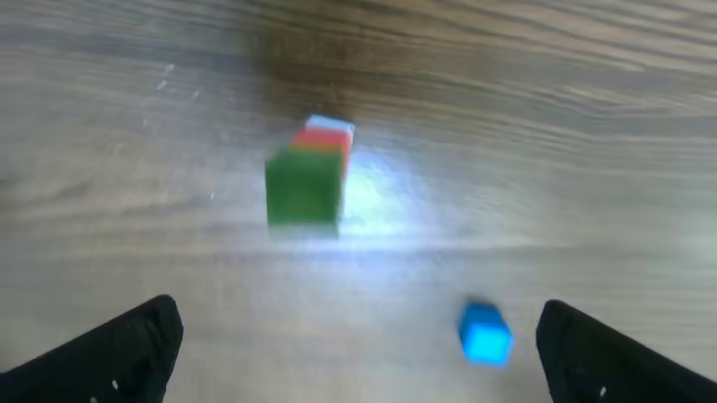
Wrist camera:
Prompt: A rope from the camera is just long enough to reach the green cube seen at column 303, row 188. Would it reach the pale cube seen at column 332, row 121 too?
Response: No

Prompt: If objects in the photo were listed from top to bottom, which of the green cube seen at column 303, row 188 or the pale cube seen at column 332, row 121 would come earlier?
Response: The pale cube

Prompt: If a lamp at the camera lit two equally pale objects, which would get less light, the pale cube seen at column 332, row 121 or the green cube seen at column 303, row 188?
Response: The pale cube

